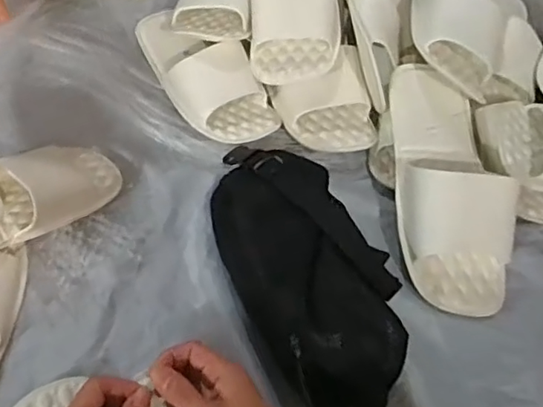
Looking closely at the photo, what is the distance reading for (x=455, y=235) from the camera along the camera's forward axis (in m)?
0.592

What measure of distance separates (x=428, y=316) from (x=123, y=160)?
35.1 cm

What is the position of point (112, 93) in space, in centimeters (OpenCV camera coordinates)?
(-18.8, -13.1, 64.0)

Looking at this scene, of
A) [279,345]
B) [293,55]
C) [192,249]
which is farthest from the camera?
[293,55]

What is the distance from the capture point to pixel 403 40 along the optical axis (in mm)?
693

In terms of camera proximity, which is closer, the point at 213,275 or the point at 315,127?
the point at 213,275

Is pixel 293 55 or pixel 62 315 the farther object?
pixel 293 55

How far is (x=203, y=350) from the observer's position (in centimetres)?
43.5

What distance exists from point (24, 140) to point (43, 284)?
0.566 feet

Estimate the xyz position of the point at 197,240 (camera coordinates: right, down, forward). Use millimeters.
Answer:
(-76, 37, 564)

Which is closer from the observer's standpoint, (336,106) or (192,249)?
(192,249)

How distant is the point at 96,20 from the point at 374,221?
42.6 cm

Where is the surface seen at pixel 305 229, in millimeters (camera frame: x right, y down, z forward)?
(30, 24, 528)

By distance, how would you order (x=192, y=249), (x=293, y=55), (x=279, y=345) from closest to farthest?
(x=279, y=345) < (x=192, y=249) < (x=293, y=55)

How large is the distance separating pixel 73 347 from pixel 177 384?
5.65 inches

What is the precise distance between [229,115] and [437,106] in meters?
0.229

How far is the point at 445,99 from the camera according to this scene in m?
0.648

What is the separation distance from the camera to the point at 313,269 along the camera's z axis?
0.515 m

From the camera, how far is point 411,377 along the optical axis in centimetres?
53.8

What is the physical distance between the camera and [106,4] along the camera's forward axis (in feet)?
2.327

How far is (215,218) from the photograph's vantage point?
0.573 metres

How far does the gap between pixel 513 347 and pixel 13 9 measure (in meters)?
0.686

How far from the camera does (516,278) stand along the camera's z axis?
24.35 inches
